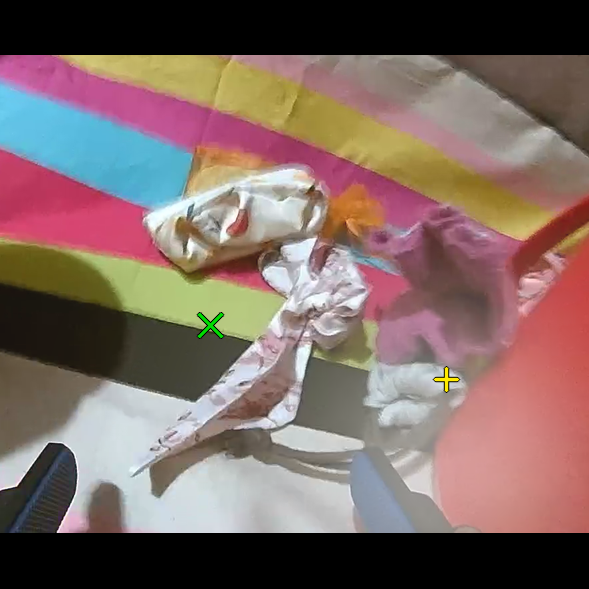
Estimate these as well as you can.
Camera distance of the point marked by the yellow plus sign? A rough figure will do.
16 cm

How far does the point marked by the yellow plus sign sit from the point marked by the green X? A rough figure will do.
11 cm

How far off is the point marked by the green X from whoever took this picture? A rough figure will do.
20 cm

